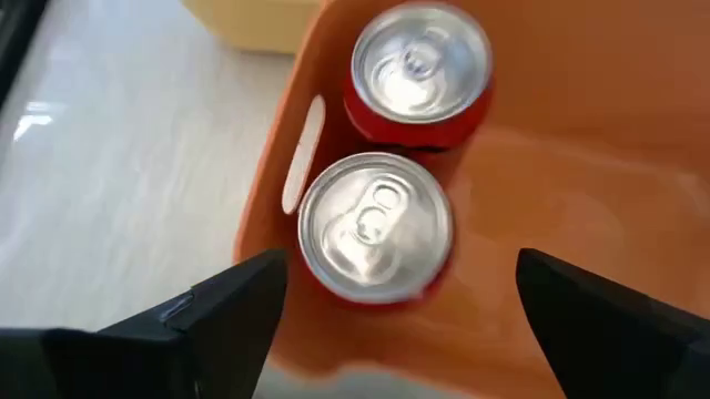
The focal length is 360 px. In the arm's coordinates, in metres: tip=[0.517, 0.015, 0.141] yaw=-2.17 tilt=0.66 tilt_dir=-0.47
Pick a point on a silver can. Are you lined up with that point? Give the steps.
Silver can: pixel (375, 232)
Where the gripper would land if lowered vertically: (392, 271)
Gap right in the picture ~ -0.005 m
Gap up in the picture ~ 0.015 m
Picture right, in the arm's axes = (cos(yaw), sin(yaw)) = (cos(-2.17), sin(-2.17)) = (-0.564, -0.826)
Picture up, in the arm's axes = (-sin(yaw), cos(yaw)) = (0.826, -0.564)
Move = gap right * picture right + gap up * picture up = -0.005 * (-0.564, -0.826) + 0.015 * (0.826, -0.564) = (0.015, -0.004) m
New position = tip + move = (0.517, 0.015) + (0.015, -0.004) = (0.532, 0.011) m
Length of the move = sqrt(0.015**2 + (-0.004)**2) = 0.016 m
Lined up (within 0.02 m)? 0.016 < 0.02, so yes
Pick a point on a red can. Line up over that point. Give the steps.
Red can: pixel (417, 84)
Where the gripper would land if lowered vertically: (392, 271)
Gap right in the picture ~ 0.012 m
Gap up in the picture ~ 0.074 m
Picture right, in the arm's axes = (cos(yaw), sin(yaw)) = (cos(-2.17), sin(-2.17)) = (-0.564, -0.826)
Picture up, in the arm's axes = (-sin(yaw), cos(yaw)) = (0.826, -0.564)
Move = gap right * picture right + gap up * picture up = 0.012 * (-0.564, -0.826) + 0.074 * (0.826, -0.564) = (0.054, -0.052) m
New position = tip + move = (0.517, 0.015) + (0.054, -0.052) = (0.571, -0.037) m
Length of the move = sqrt(0.054**2 + (-0.052)**2) = 0.075 m
Lined up to begin with (within 0.02 m)? 0.075 >= 0.02, so no
